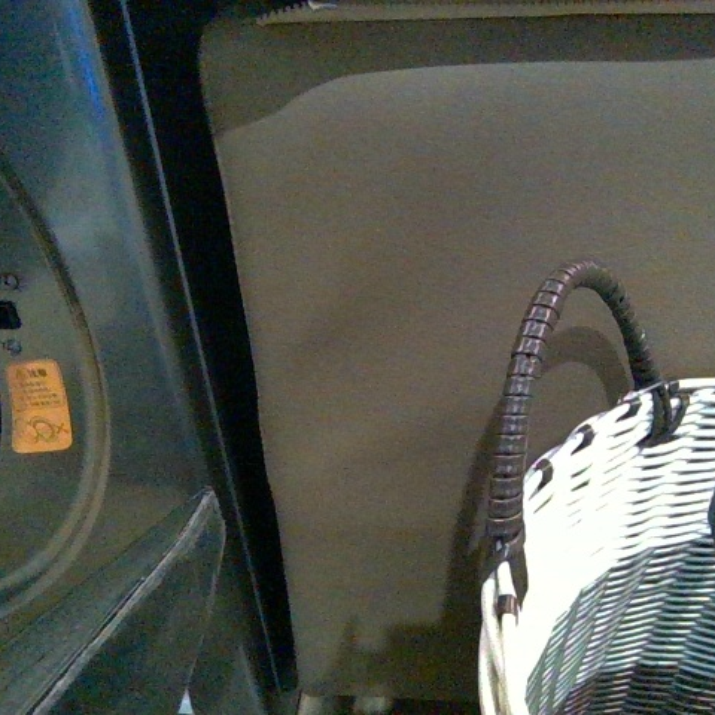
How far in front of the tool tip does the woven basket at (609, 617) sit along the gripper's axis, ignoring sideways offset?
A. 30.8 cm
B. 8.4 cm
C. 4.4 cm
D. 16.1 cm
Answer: D
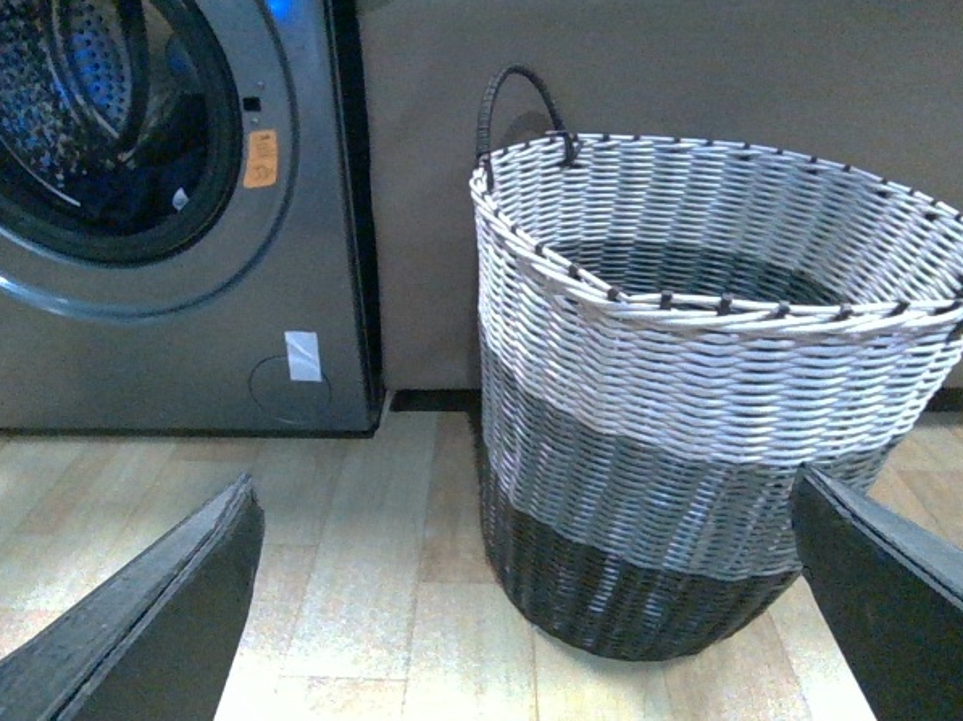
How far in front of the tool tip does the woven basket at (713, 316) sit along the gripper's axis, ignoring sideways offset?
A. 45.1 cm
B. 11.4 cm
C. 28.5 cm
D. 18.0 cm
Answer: C
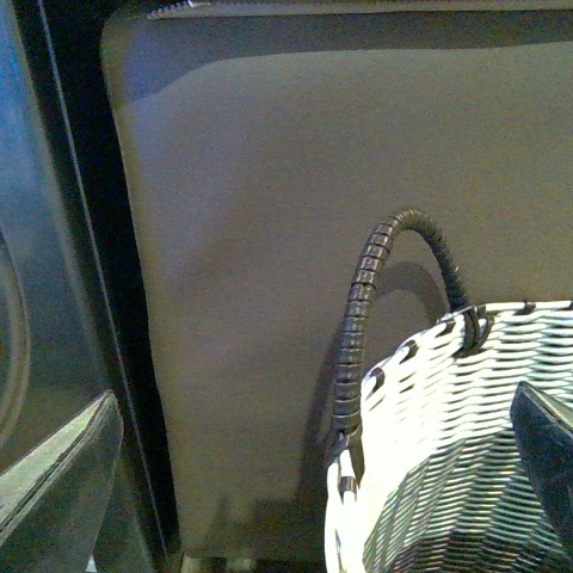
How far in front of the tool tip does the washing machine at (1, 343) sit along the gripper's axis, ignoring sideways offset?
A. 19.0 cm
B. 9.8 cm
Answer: A
